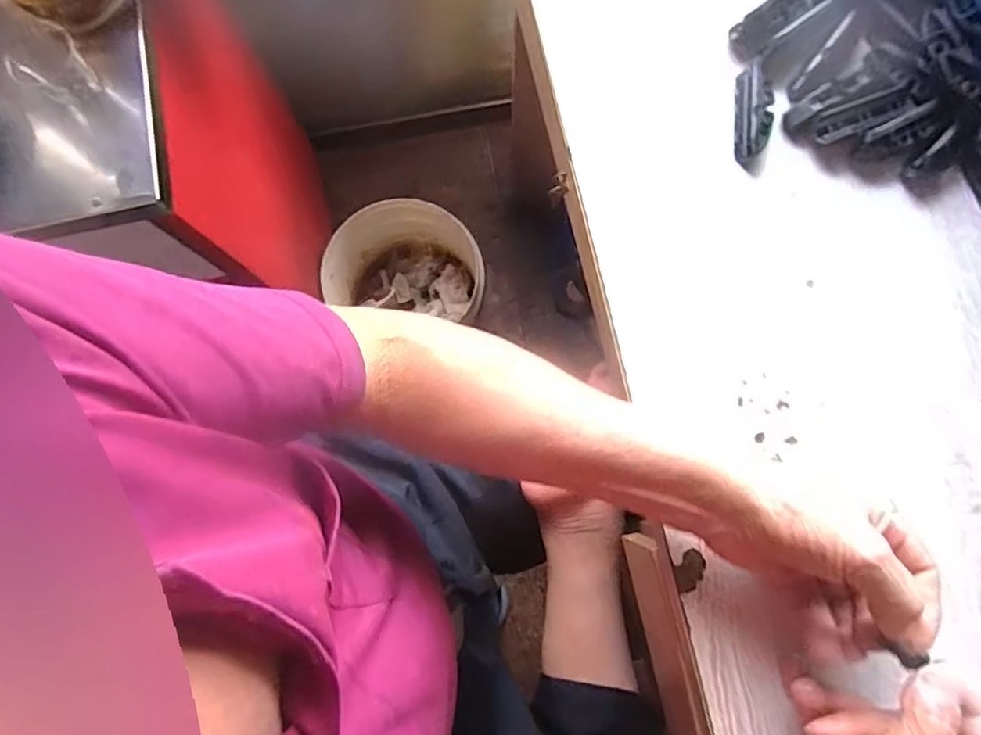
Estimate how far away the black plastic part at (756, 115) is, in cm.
41.0
